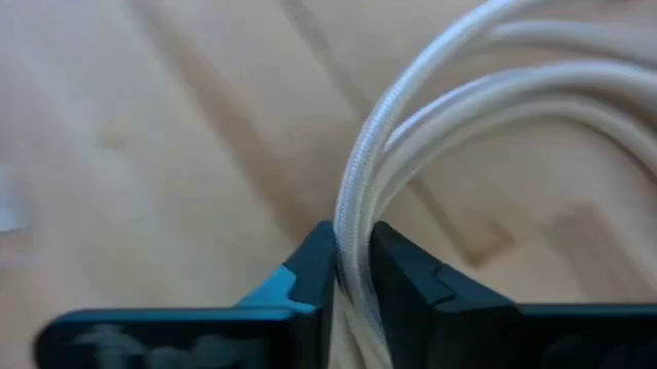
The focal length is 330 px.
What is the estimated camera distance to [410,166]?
0.350 ft

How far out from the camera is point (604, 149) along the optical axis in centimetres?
10.3

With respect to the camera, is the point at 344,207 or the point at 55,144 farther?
the point at 55,144

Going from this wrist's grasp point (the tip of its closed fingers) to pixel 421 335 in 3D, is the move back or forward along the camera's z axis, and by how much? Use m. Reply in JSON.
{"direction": "back", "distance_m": 0.041}

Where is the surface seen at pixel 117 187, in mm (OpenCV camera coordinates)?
(-77, 1, 121)

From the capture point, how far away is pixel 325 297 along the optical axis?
2.51 inches

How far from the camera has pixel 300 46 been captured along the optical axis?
111 millimetres

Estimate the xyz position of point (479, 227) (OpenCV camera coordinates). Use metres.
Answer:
(0.049, 0.014, 0.107)

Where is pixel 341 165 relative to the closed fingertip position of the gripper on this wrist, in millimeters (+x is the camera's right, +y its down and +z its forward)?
(-6, -25, 2)

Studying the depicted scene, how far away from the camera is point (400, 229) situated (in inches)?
4.32

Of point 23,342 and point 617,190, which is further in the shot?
point 23,342

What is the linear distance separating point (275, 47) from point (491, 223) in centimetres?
9.1

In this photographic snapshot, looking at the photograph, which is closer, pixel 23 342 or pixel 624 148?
pixel 624 148

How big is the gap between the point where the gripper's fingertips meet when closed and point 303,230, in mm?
19

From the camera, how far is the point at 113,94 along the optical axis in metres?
0.119

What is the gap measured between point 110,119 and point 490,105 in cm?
13.0

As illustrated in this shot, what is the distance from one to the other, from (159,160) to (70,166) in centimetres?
3.6

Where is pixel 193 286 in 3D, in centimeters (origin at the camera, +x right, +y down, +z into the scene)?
(-4.8, 3.7, 12.0)

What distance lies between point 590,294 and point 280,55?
12.7 cm

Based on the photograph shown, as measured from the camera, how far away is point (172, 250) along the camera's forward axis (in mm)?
120

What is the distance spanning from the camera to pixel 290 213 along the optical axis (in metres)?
0.115

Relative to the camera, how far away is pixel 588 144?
0.104 metres

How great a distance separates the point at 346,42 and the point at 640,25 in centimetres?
8.8

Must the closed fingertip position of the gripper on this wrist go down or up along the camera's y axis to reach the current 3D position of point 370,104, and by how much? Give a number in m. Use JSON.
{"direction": "up", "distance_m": 0.045}
